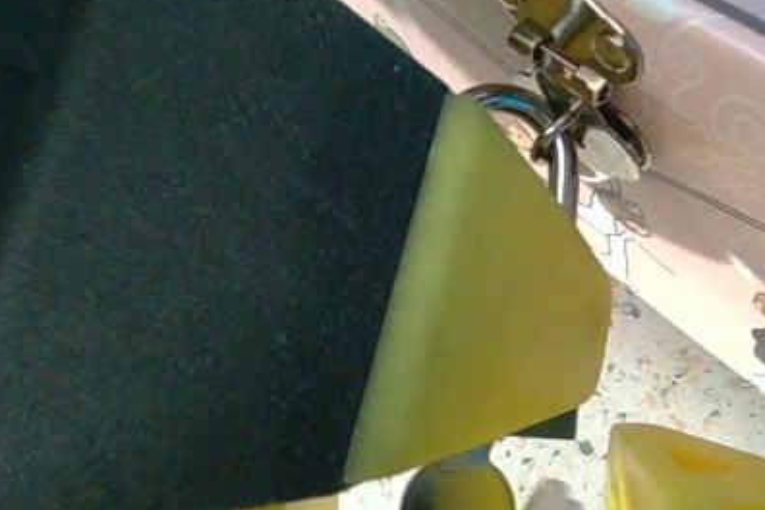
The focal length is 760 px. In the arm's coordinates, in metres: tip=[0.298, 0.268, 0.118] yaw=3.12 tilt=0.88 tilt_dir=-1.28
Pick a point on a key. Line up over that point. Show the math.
Key: pixel (453, 505)
Going straight down, the gripper lands at: (469, 460)
Gap right in the picture ≈ -0.002 m
Gap up in the picture ≈ -0.005 m
Picture right, in the arm's axes = (cos(yaw), sin(yaw)) = (cos(3.12), sin(3.12)) = (-1.000, 0.022)
Picture up, in the arm's axes = (-sin(yaw), cos(yaw)) = (-0.022, -1.000)
Move = gap right · picture right + gap up · picture up = -0.002 · (-1.000, 0.022) + (-0.005) · (-0.022, -1.000) = (0.002, 0.005) m
New position = tip + move = (0.298, 0.268) + (0.002, 0.005) = (0.300, 0.273) m
Length of the move = √(0.002² + 0.005²) = 0.005 m
Lined up already (within 0.02 m)? 0.005 < 0.02, so yes
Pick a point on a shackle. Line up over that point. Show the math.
Shackle: pixel (563, 172)
Going straight down, the gripper lands at: (469, 460)
Gap right in the picture ≈ 0.014 m
Gap up in the picture ≈ 0.035 m
Picture right, in the arm's axes = (cos(yaw), sin(yaw)) = (cos(3.12), sin(3.12)) = (-1.000, 0.022)
Picture up, in the arm's axes = (-sin(yaw), cos(yaw)) = (-0.022, -1.000)
Move = gap right · picture right + gap up · picture up = 0.014 · (-1.000, 0.022) + 0.035 · (-0.022, -1.000) = (-0.015, -0.035) m
New position = tip + move = (0.298, 0.268) + (-0.015, -0.035) = (0.283, 0.233) m
Length of the move = √((-0.015)² + (-0.035)²) = 0.038 m
Lined up already (within 0.02 m)? 0.038 ≥ 0.02, so no
